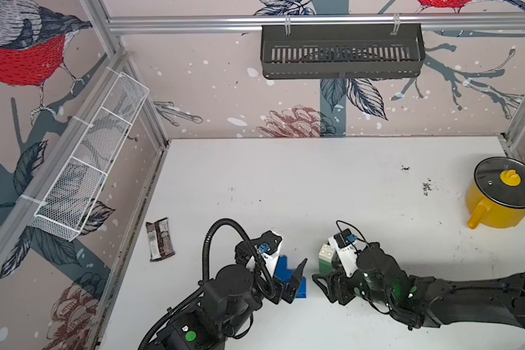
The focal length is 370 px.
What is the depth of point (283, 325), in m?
0.855
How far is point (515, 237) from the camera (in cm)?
100.0
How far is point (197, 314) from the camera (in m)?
0.604
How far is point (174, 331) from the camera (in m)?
0.555
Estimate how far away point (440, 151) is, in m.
1.217
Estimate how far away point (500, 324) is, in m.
0.528
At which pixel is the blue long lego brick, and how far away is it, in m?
(302, 293), 0.870 m
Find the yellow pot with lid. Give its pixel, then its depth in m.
(503, 190), 0.946 m
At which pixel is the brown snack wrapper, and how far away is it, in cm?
(161, 245), 96.8 cm
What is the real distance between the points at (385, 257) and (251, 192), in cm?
54.9
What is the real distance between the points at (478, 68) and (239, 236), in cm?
87.1
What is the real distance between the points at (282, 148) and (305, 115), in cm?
13.9
